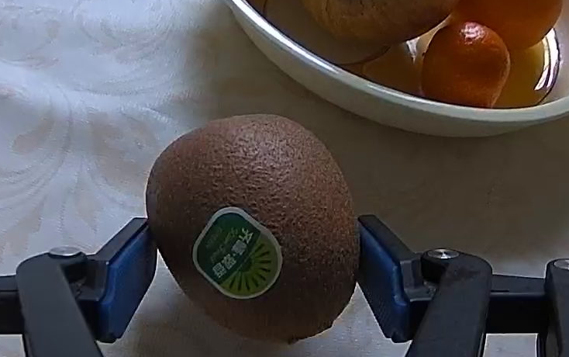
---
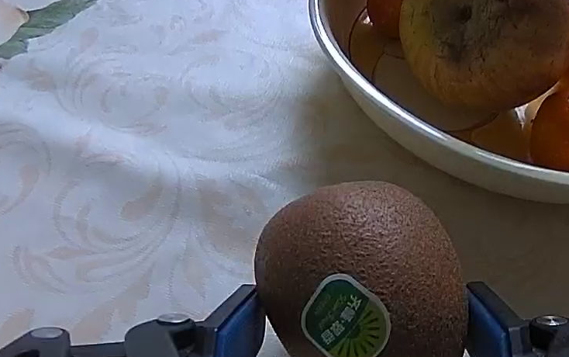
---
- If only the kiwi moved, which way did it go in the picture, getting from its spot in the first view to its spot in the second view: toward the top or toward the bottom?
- Toward the bottom.
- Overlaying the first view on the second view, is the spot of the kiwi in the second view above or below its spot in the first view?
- Below.
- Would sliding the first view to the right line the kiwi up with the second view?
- Yes.
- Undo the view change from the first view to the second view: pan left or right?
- Right.
